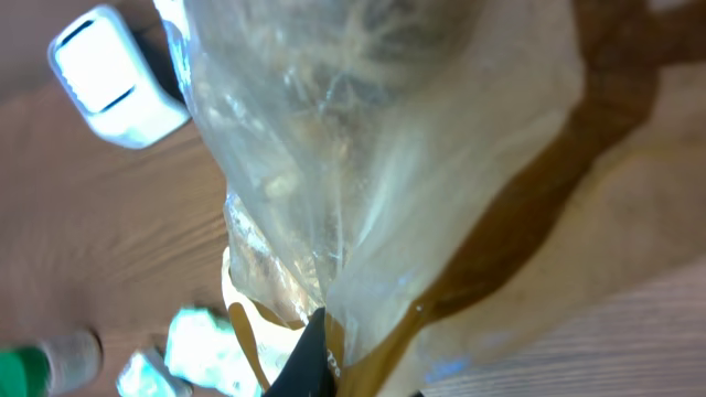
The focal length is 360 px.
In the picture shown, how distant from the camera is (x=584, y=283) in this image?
282mm

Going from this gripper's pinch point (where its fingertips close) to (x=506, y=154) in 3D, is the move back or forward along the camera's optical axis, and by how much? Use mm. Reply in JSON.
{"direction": "forward", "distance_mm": 198}

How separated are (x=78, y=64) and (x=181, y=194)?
0.558 ft

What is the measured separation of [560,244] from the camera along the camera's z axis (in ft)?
0.943

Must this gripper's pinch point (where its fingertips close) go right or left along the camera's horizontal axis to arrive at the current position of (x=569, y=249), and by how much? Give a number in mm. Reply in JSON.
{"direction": "right", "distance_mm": 177}

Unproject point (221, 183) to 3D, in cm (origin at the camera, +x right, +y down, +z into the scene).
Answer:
(-14.7, -1.5, 40.8)

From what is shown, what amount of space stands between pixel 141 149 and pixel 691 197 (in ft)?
1.810

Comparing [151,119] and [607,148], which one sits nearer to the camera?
[607,148]

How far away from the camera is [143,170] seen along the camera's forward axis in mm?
447

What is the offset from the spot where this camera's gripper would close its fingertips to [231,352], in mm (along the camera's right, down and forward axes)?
(-121, 123, 267)

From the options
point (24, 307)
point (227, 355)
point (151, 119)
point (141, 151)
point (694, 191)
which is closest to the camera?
point (694, 191)

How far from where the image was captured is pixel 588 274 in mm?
281

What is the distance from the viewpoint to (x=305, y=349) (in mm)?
70

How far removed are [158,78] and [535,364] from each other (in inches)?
19.32

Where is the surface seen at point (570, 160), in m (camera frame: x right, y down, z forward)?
(0.177, -0.029, 0.285)

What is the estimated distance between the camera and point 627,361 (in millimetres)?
276

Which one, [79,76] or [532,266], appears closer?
[532,266]

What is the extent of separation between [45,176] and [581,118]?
66.4 centimetres

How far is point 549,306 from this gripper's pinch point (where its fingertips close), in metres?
0.257

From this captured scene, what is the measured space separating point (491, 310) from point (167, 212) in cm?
37.3

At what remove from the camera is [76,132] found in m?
0.492

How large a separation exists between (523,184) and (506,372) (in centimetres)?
16.0

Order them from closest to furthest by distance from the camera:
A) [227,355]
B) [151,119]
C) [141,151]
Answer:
[227,355] < [151,119] < [141,151]

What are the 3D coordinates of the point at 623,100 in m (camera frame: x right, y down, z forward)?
(0.216, -0.076, 0.280)

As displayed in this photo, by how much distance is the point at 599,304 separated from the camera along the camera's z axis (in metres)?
0.281

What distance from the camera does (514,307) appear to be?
291mm

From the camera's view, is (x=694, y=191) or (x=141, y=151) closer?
(x=694, y=191)
